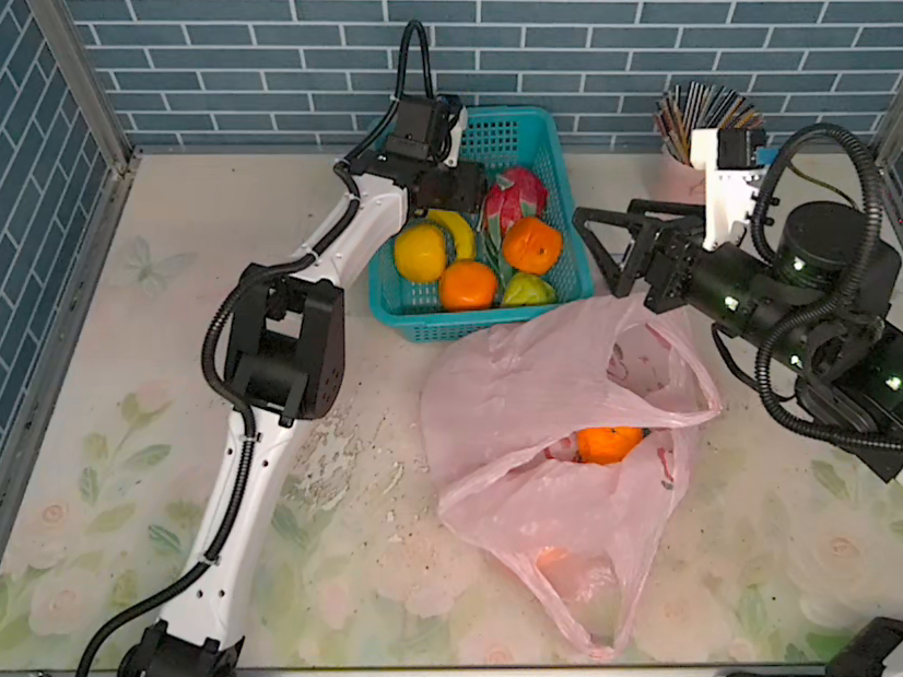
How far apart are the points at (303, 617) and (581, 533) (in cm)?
29.8
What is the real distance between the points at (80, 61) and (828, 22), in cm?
102.6
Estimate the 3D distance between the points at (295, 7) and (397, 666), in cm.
79.6
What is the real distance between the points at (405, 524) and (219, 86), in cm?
68.1
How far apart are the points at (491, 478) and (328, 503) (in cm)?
22.0
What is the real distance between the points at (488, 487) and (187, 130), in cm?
77.4
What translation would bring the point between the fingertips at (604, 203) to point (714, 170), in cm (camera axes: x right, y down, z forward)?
6.8, -2.3, -8.1
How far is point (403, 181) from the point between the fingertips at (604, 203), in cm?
25.1
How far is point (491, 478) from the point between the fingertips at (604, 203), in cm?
29.6
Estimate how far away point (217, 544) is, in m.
0.674
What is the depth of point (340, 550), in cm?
86.3
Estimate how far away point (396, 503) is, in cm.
89.3
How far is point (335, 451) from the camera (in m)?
0.928
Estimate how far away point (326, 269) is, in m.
0.722
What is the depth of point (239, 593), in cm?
68.5
